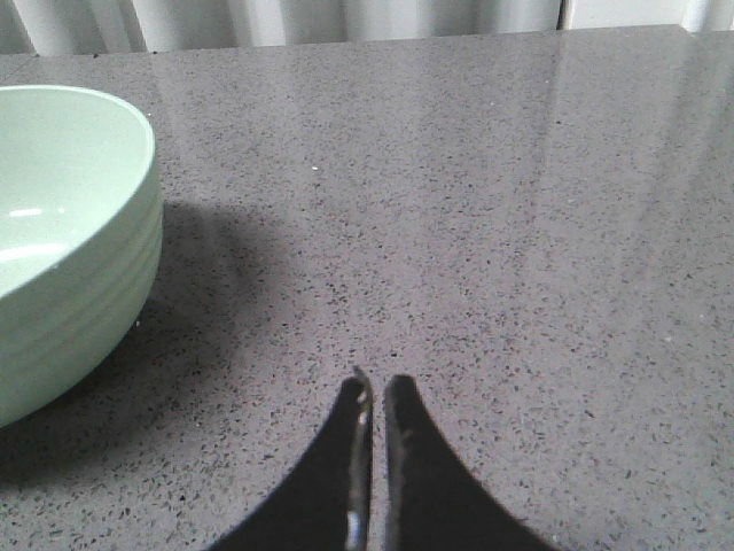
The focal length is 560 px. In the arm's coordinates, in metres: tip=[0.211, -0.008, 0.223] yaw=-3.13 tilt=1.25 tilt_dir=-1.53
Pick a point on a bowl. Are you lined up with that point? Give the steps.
Bowl: at (80, 189)
Going straight down, the gripper lands: below the picture
Offset right in the picture: about -0.162 m
Offset up in the picture: about 0.199 m
Picture right, in the arm's axes = (cos(yaw), sin(yaw)) = (cos(-3.13), sin(-3.13)) = (-1.000, -0.012)
Picture up, in the arm's axes = (-sin(yaw), cos(yaw)) = (0.012, -1.000)
Move = offset right * picture right + offset up * picture up = -0.162 * (-1.000, -0.012) + 0.199 * (0.012, -1.000) = (0.164, -0.197) m
Target = tip + move = (0.211, -0.008) + (0.164, -0.197) = (0.375, -0.205) m
Length of the move = sqrt(0.164^2 + (-0.197)^2) = 0.256 m
Lined up (within 0.02 m)? 0.256 >= 0.02, so no
